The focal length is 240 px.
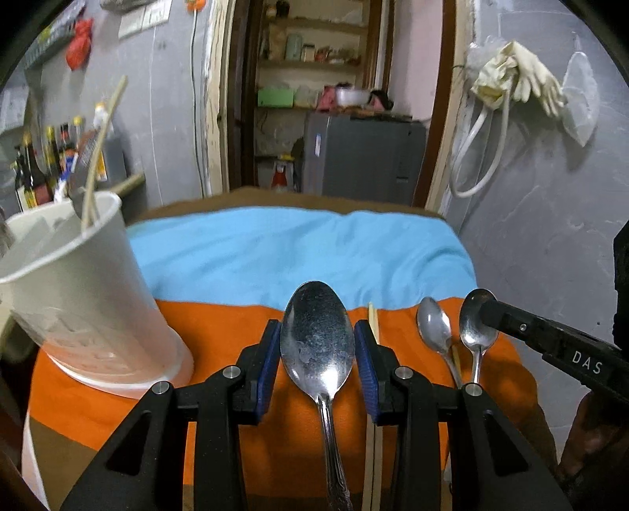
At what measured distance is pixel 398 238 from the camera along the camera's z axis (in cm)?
28.8

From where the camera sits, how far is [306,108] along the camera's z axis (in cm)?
152.6

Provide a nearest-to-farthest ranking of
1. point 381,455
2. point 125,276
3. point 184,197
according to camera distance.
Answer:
point 125,276 → point 381,455 → point 184,197

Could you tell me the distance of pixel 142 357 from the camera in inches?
4.13

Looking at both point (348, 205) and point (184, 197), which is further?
point (184, 197)

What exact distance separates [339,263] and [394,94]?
5.125 ft

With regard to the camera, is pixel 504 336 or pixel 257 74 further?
pixel 257 74

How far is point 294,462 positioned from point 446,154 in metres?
0.821

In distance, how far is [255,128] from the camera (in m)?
1.576

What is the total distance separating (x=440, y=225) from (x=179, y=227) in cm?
35.6

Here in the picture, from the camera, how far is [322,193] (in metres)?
1.034

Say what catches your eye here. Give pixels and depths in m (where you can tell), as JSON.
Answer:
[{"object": "large spoon", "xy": [317, 330], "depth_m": 0.115}, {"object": "white holder", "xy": [79, 295]}, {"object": "orange cloth", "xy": [220, 334], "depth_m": 0.177}]

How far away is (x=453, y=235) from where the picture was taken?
12.11 inches

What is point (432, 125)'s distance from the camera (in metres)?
0.664

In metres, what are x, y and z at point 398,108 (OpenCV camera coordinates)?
(0.515, -0.979, 1.209)

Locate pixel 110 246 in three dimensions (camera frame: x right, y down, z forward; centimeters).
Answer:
(-8.2, -0.8, 7.0)

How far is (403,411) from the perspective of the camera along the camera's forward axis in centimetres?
6.4

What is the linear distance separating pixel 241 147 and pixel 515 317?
133.9cm
